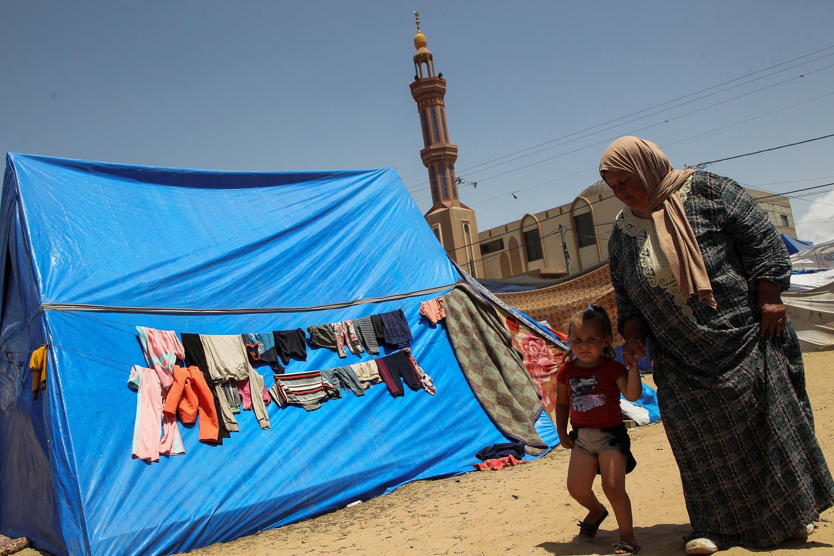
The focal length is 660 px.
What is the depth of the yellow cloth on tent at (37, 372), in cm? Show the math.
Edges: (38, 347), (37, 398)
True span ~ 30.9 cm
Span in pixels = sqrt((38 - 37)**2 + (398 - 347)**2) = 51 px
Depth = focal length * true span / span in pixels = 660 * 30.9 / 51 = 399.9 cm
